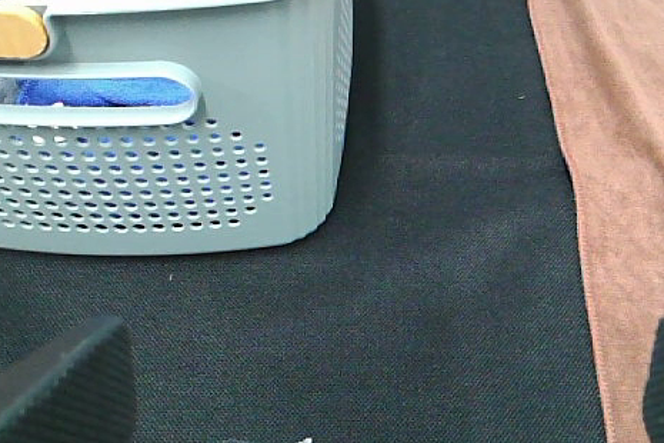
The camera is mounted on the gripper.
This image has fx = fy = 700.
left or right the grey basket at column 153, row 157 = left
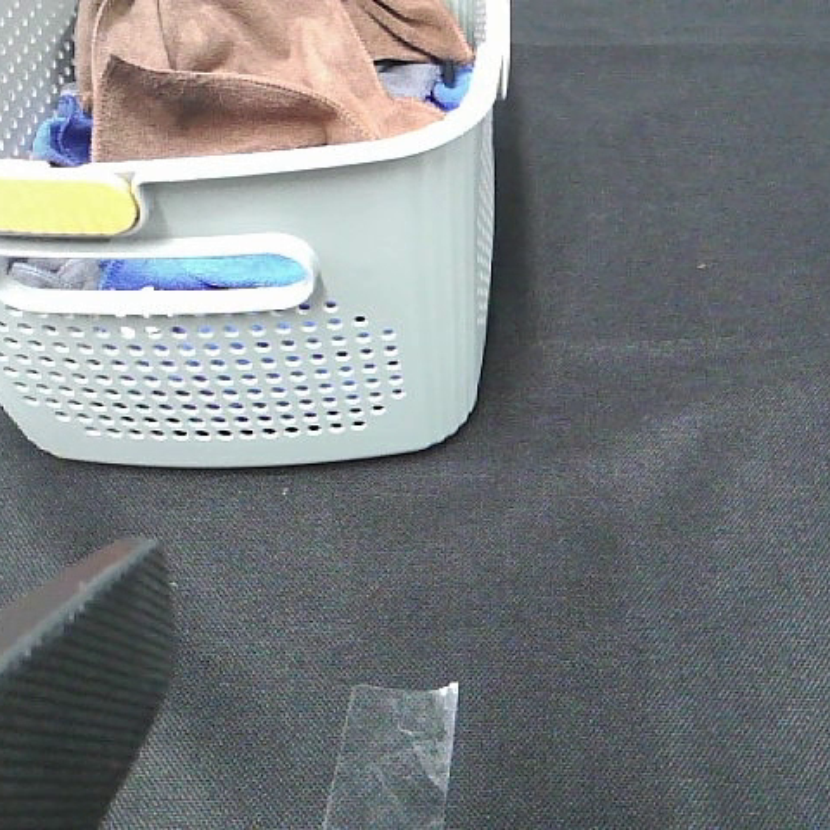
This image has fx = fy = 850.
left or right the pale grey perforated plastic basket at column 241, row 363 = left
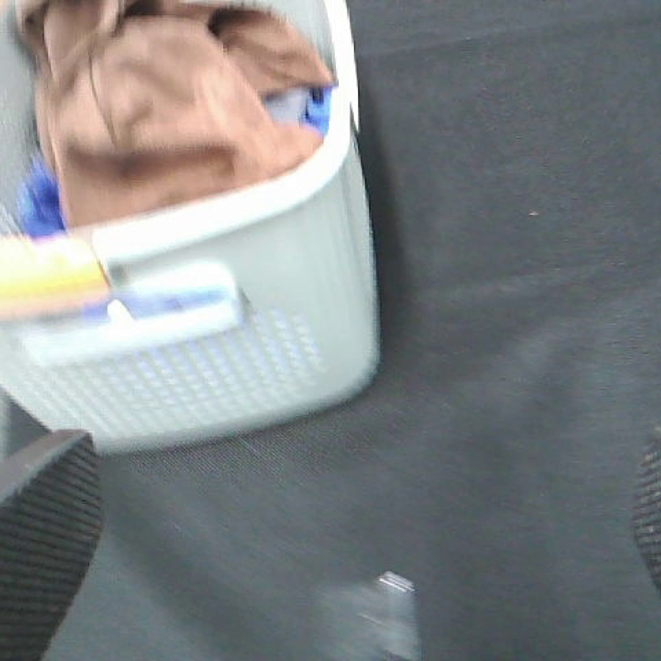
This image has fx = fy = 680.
left or right the white perforated basket at column 265, row 332 = left
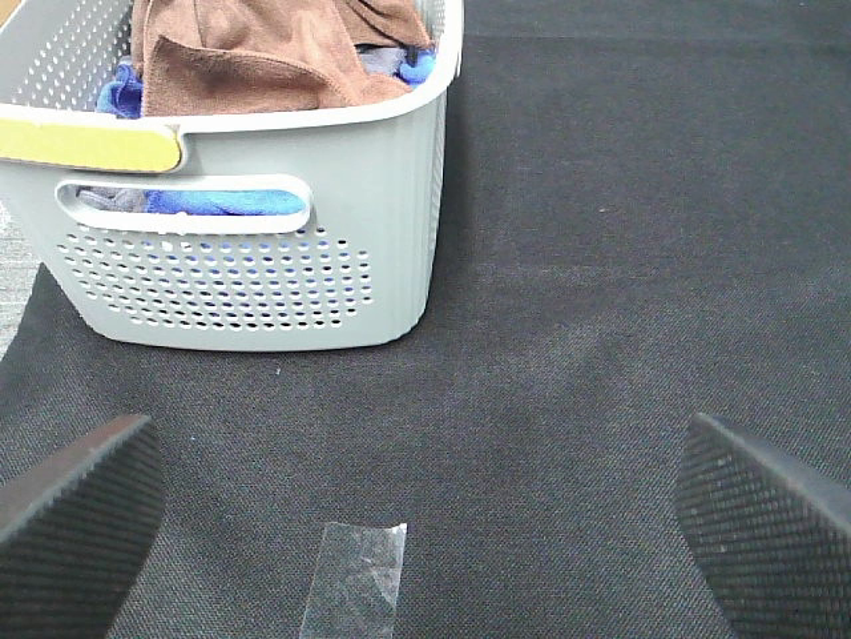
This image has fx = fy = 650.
left or right the grey perforated basket at column 253, row 266 = left
